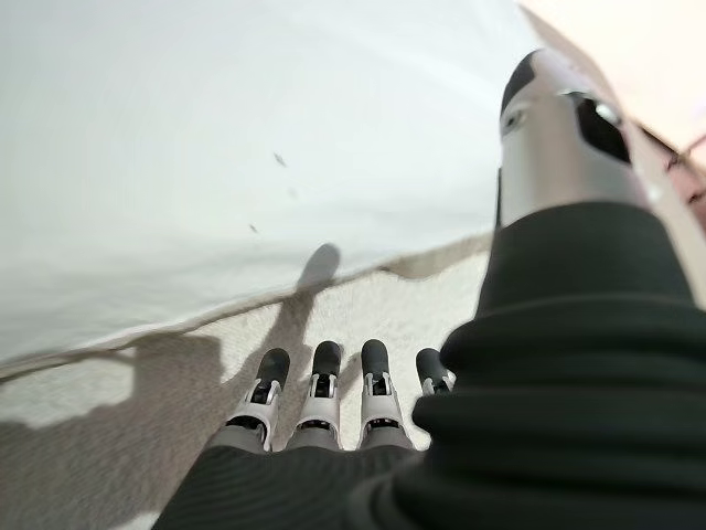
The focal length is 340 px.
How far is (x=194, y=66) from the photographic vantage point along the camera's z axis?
173 millimetres

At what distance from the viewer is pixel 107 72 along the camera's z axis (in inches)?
6.03

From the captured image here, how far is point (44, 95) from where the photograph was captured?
0.456ft

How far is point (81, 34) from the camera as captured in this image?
0.506ft

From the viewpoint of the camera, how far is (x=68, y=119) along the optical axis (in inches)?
5.52

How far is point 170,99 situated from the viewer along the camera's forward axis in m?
0.162

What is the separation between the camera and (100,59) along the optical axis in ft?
0.506
